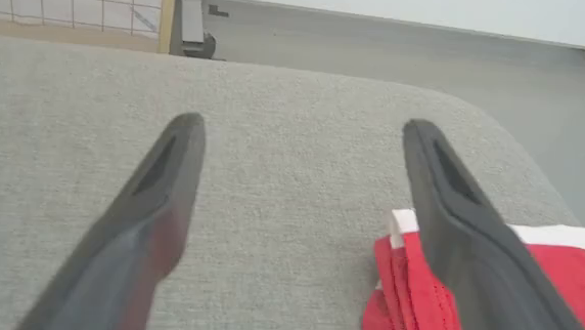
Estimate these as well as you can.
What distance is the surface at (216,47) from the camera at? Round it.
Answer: From the viewpoint of this photo, the surface at (216,47) is 102 centimetres away.
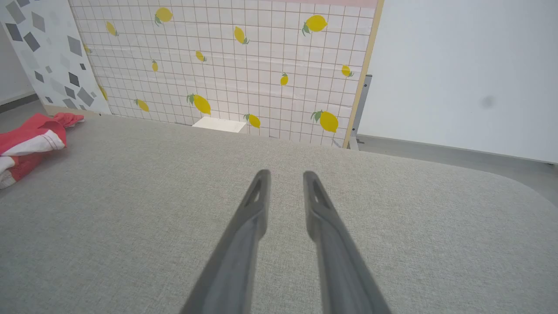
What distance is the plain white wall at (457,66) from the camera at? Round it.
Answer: From the viewpoint of this photo, the plain white wall at (457,66) is 85 centimetres away.
